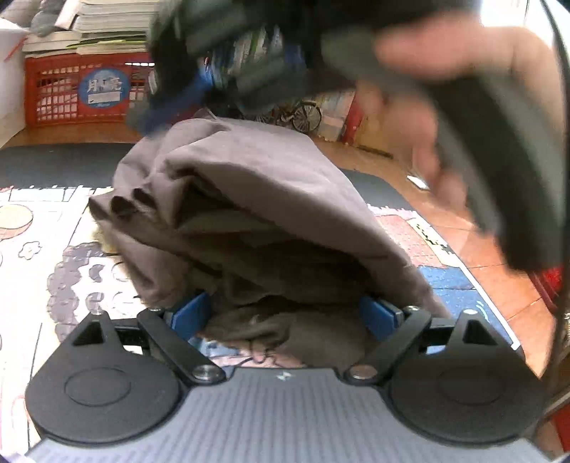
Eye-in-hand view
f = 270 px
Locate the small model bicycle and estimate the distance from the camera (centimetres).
column 303, row 114, 52.4 cm

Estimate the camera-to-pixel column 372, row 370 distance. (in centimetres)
6.0 cm

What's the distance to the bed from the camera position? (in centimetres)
bed not found

